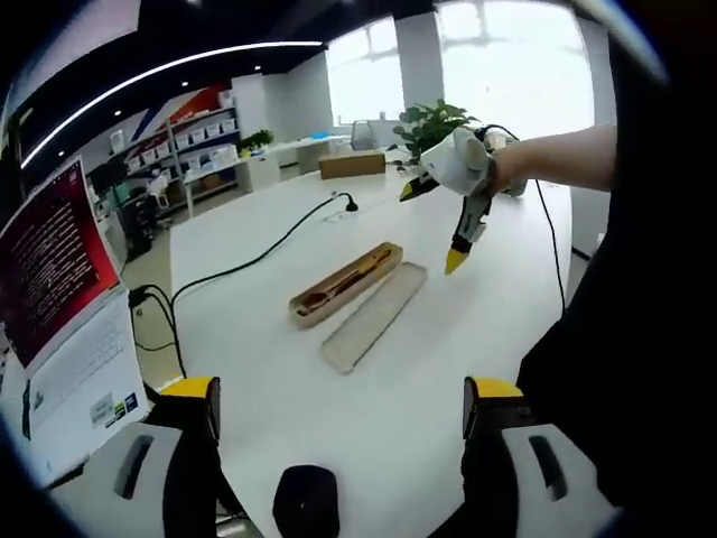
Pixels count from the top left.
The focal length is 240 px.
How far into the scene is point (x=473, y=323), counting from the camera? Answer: approximately 30.8 centimeters
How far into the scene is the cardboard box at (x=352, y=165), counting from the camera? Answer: approximately 97.2 centimeters
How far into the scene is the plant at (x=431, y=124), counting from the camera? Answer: approximately 82.9 centimeters
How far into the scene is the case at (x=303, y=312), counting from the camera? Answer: approximately 35.1 centimeters
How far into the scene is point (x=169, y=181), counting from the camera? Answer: approximately 308.4 centimeters
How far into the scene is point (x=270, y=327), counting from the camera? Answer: approximately 34.6 centimeters
